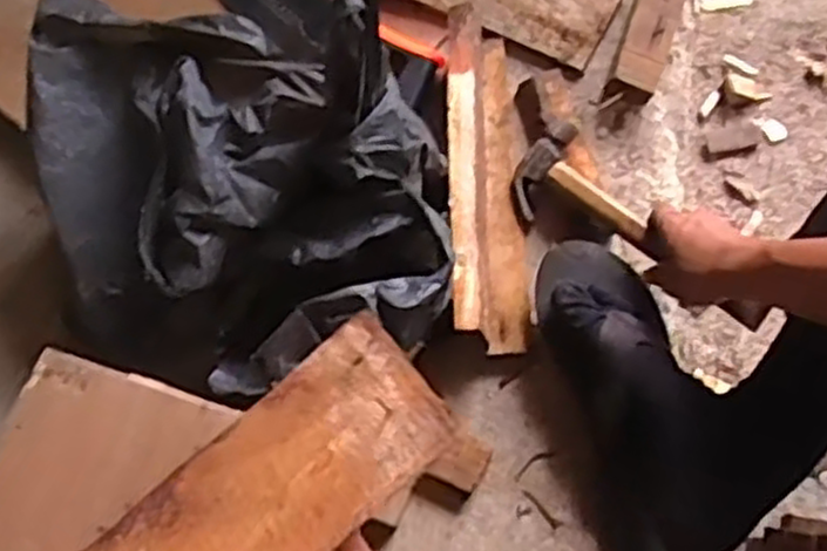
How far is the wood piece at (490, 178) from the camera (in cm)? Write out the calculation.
Edges: (477, 18), (490, 357)
Actual size: about 30.5 cm
Apparent size = sqrt((490 - 477)^2 + (357 - 18)^2) = 339 px
Focal length: about 880 px
Distance = focal length * actual size / apparent size = 880 * 30.5 / 339 = 79.2 cm
